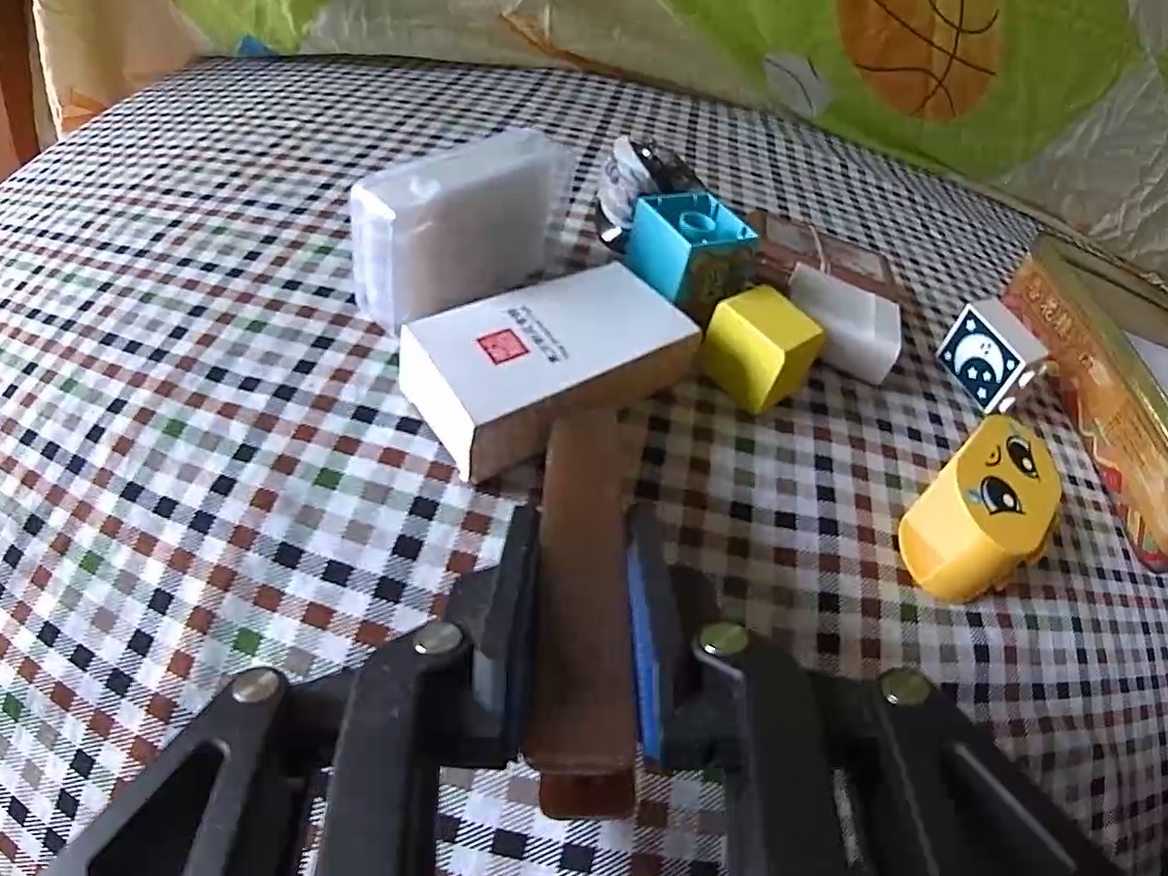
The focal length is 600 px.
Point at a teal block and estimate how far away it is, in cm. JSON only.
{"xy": [690, 243], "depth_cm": 18.8}
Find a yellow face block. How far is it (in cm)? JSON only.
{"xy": [981, 512], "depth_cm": 13.3}
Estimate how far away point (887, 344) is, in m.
0.198
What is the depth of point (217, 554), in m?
0.124
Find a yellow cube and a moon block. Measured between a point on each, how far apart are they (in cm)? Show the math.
Yellow cube: pixel (761, 345), depth ~ 17.6 cm
Moon block: pixel (986, 359), depth ~ 21.0 cm
Difference in the image plane ~ 11.7 cm
Depth difference = 21.0 - 17.6 = 3.4 cm
Distance = sqrt(difference in the image plane**2 + depth difference**2) = sqrt(11.7**2 + 3.4**2) = 12.2 cm
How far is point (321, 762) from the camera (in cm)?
6.3
